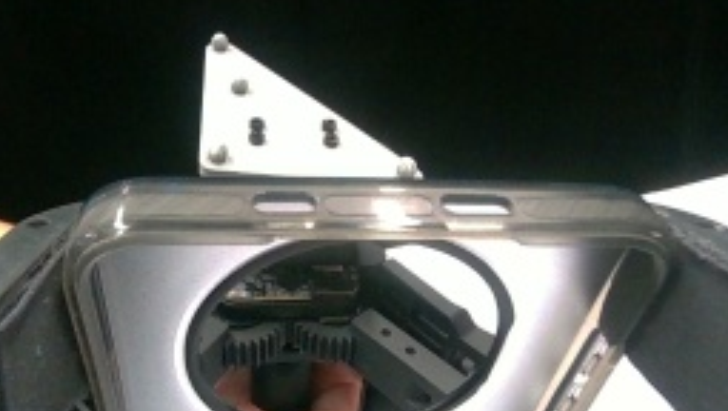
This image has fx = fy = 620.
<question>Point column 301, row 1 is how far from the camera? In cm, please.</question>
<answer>~106.2cm</answer>
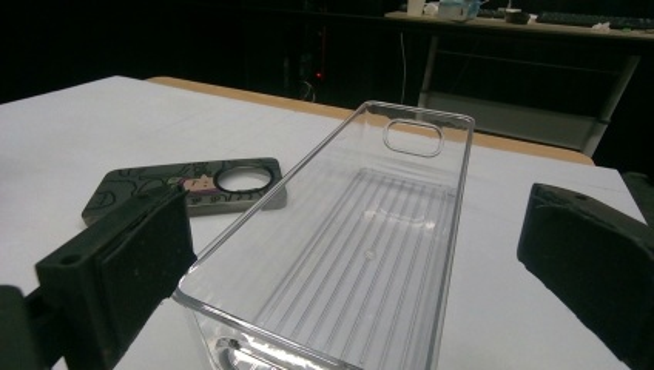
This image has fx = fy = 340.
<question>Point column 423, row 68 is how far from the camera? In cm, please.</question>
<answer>~165.9cm</answer>
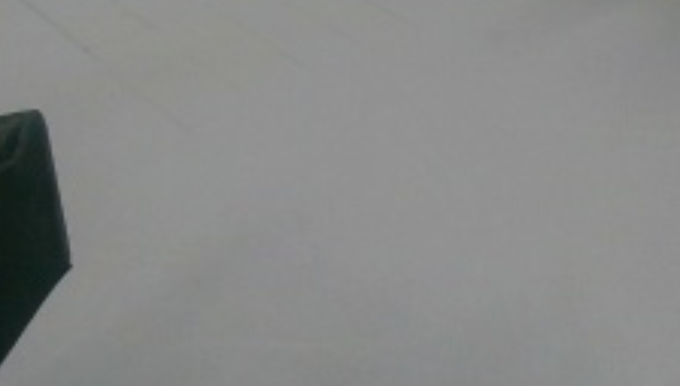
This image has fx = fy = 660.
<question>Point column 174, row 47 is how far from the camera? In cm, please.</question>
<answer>~28.0cm</answer>
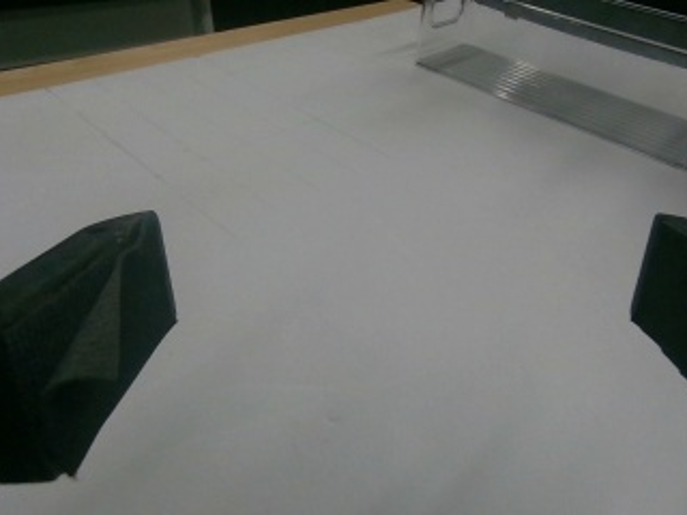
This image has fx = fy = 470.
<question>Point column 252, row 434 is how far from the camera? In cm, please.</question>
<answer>~16.3cm</answer>
